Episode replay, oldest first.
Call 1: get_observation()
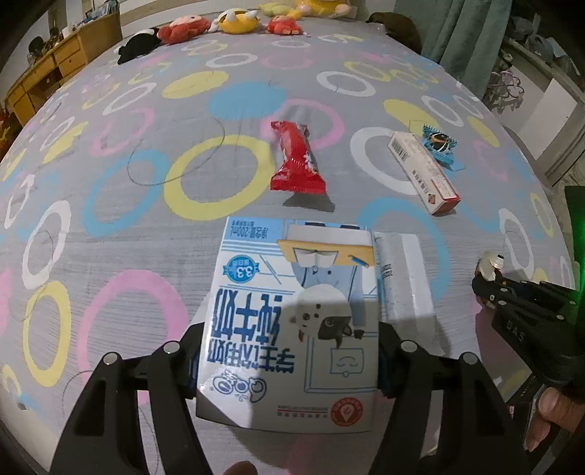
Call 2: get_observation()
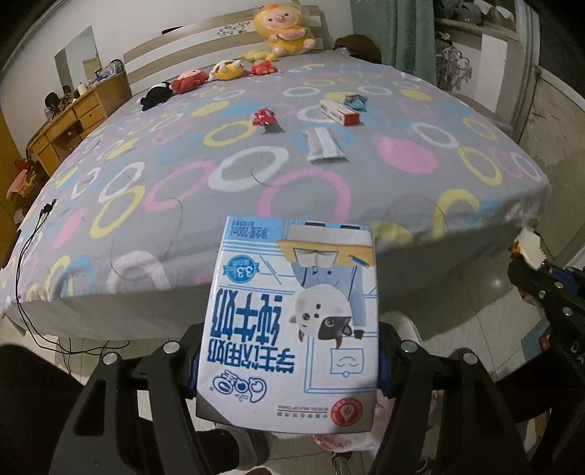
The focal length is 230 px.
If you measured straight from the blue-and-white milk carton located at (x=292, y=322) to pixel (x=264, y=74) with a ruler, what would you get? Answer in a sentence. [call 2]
Going straight from the blue-and-white milk carton located at (x=292, y=322) to pixel (x=264, y=74) covers 105.7 centimeters.
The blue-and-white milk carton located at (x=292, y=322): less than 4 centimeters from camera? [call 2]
Nope.
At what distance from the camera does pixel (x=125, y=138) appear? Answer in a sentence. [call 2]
The photo places pixel (x=125, y=138) at a depth of 52.1 centimeters.
